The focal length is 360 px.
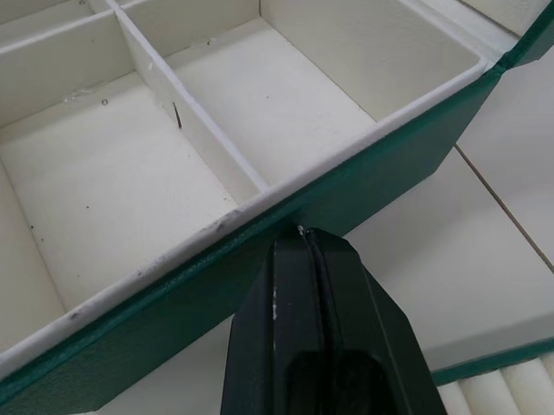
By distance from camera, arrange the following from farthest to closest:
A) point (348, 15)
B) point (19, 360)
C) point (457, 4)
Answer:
point (348, 15) > point (457, 4) > point (19, 360)

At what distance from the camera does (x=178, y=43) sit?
18.8 cm

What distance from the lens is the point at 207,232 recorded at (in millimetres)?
78

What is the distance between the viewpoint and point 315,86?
182 mm

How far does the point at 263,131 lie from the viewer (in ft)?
0.556

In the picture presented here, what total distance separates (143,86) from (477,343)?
0.186m

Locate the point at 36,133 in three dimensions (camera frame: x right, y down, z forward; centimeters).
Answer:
(-11.3, -3.5, 16.5)

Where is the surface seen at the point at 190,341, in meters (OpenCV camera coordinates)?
(-0.031, 0.047, 0.124)

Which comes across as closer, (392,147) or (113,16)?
(392,147)

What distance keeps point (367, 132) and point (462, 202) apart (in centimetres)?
8.8

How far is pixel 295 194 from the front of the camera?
87 millimetres

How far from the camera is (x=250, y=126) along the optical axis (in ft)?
0.561

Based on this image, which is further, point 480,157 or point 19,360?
point 480,157

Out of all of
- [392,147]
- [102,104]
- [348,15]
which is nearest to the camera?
[392,147]

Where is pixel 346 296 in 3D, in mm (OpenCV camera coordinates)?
(12, 16, 64)

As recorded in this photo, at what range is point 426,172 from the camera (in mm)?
150

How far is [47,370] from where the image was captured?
2.77 inches

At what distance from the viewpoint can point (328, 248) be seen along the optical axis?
0.076 meters

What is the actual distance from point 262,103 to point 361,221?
0.078 meters

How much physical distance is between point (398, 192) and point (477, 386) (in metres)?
0.074

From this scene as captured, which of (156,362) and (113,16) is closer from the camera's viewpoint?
(156,362)
